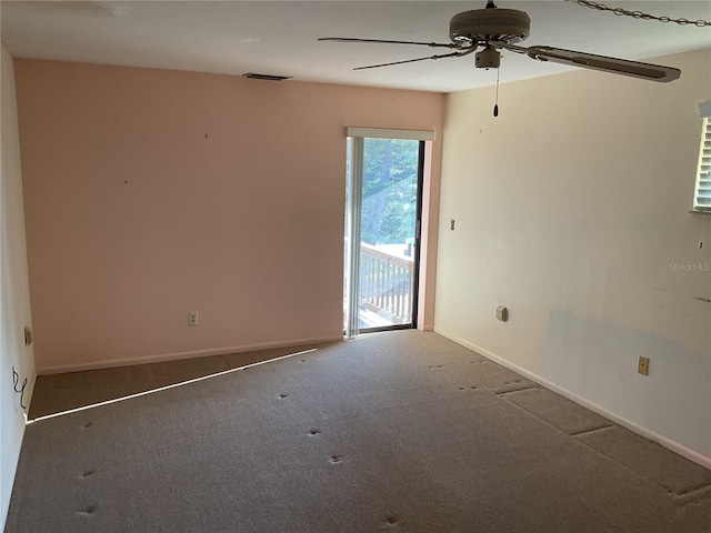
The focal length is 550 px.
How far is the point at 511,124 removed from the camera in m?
4.20

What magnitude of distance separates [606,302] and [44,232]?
3767mm

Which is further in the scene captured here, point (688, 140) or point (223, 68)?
point (223, 68)

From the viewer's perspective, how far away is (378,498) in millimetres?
2574

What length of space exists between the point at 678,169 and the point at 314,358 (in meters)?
2.83

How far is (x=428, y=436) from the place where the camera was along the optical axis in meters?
3.17

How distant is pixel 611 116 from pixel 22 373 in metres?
3.85

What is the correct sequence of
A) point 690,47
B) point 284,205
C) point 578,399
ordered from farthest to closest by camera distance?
point 284,205 > point 578,399 > point 690,47

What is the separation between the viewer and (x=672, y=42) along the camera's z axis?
271 cm

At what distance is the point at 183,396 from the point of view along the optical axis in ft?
11.9

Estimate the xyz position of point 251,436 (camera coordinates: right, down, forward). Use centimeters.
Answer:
(-59, 97, 312)

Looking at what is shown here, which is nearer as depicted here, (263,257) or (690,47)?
(690,47)

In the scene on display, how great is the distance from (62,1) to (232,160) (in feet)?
6.79

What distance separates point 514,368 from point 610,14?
276 centimetres

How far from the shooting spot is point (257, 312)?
4.55 metres

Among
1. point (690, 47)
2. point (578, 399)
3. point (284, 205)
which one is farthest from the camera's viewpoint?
point (284, 205)

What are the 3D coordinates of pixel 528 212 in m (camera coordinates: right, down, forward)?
(1.28, -0.40, 4.09)

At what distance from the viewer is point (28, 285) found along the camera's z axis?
3.75 m

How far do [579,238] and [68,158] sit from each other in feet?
11.5

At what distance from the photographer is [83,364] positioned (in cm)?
404

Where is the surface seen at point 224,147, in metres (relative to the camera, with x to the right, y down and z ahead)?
(-1.00, -0.91, 4.21)

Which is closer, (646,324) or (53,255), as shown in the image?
(646,324)

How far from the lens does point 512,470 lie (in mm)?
2842
